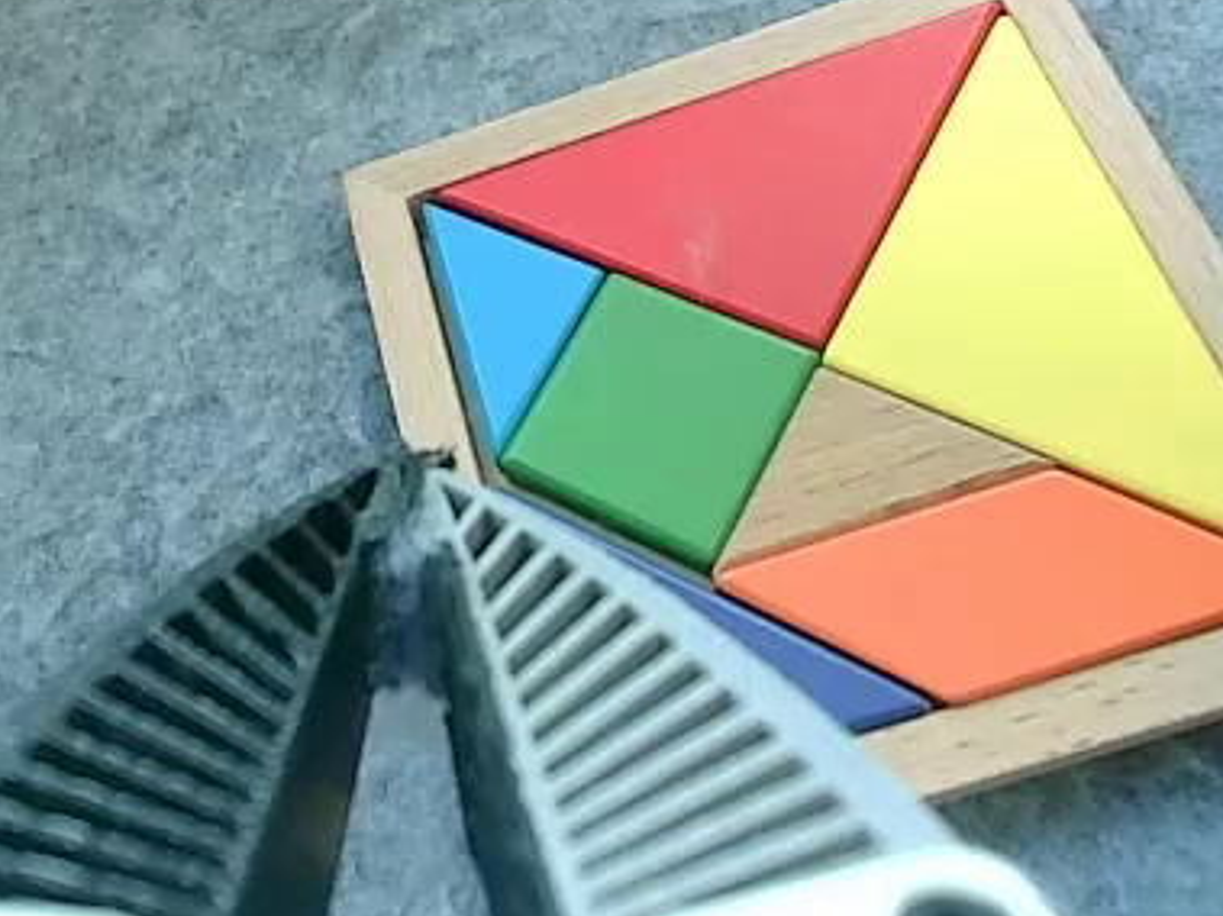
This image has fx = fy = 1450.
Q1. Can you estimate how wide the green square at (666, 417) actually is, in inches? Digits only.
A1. 1.3

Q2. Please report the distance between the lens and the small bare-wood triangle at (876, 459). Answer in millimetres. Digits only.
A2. 201

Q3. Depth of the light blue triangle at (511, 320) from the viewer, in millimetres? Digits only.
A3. 225

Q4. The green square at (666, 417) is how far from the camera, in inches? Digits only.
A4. 8.3

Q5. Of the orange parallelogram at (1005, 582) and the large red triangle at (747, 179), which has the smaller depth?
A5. orange parallelogram

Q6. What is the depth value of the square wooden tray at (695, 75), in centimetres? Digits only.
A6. 24.0

